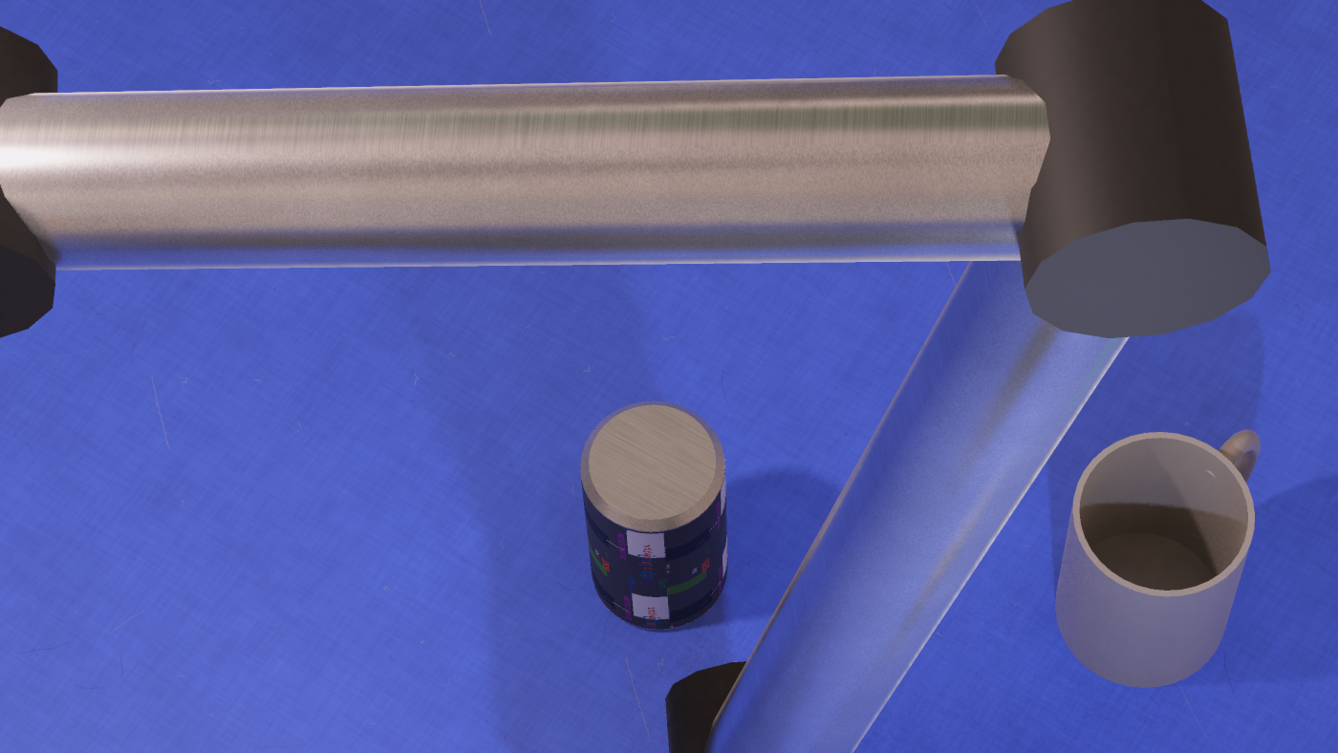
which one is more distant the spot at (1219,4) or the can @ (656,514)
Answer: spot at (1219,4)
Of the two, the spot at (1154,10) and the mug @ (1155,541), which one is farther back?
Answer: mug @ (1155,541)
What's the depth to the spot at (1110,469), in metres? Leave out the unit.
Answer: 1.61
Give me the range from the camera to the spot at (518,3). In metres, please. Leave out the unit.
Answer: 1.84
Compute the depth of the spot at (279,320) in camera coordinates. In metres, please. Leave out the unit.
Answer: 1.76
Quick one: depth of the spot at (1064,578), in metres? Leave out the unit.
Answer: 1.63
